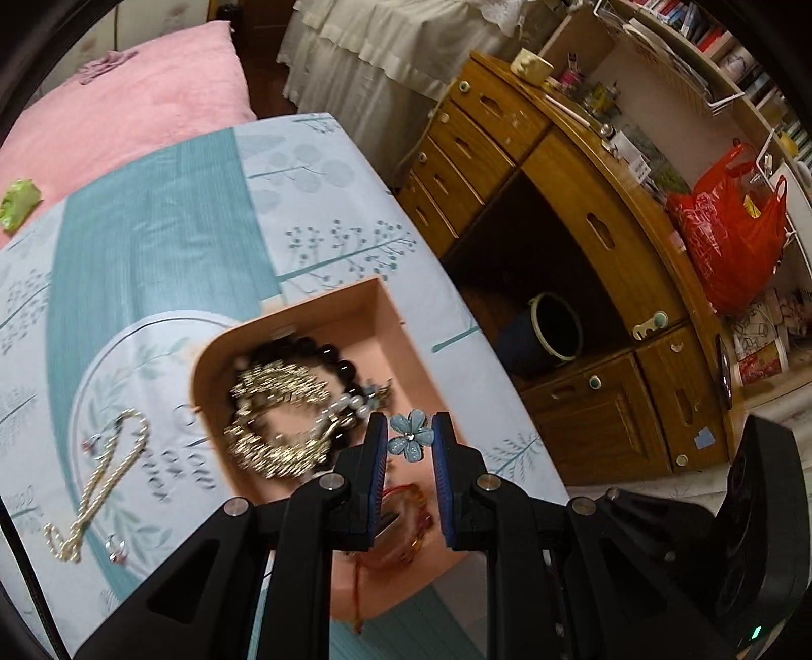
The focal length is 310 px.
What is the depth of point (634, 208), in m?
0.43
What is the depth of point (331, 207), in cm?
26.4
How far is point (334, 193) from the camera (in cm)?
27.2
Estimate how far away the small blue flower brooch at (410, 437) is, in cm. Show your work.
Physical span ≈ 2.3 cm
Edge pixels: (408, 462), (413, 410)
Span in pixels = √((413 − 408)² + (462 − 410)²) = 52 px
Distance from the camera = focal length × physical span ÷ span in pixels = 310 × 2.3 ÷ 52 = 13.7 cm
